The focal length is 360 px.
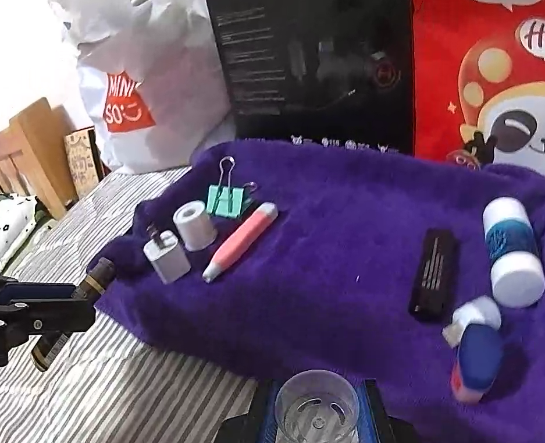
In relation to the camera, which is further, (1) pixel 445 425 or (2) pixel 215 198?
(2) pixel 215 198

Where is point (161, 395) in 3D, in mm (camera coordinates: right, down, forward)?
(-75, 107, 203)

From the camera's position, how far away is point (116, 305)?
0.246 meters

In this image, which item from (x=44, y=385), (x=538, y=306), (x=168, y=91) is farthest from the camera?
(x=168, y=91)

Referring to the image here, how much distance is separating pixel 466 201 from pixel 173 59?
326mm

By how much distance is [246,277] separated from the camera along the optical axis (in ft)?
0.857

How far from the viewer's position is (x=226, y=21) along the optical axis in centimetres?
34.0

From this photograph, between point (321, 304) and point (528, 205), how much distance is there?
178 mm

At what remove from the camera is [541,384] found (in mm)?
123

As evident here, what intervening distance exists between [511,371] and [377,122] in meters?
0.253

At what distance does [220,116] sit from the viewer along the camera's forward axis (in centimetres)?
43.0

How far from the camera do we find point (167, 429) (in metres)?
0.183

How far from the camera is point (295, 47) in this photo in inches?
12.79

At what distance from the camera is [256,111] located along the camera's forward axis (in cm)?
39.8

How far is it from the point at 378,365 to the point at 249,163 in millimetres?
249

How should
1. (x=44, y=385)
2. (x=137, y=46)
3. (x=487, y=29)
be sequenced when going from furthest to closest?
(x=137, y=46) → (x=44, y=385) → (x=487, y=29)

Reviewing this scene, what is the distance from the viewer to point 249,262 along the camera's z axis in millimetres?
273

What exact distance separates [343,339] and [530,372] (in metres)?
0.113

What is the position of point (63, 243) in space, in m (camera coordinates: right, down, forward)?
(-0.269, 0.014, 0.404)

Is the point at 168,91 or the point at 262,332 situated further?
the point at 168,91

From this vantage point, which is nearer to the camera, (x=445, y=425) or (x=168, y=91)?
(x=445, y=425)

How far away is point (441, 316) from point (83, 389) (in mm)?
257

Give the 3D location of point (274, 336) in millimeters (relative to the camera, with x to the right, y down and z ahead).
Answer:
(0, 71, 215)
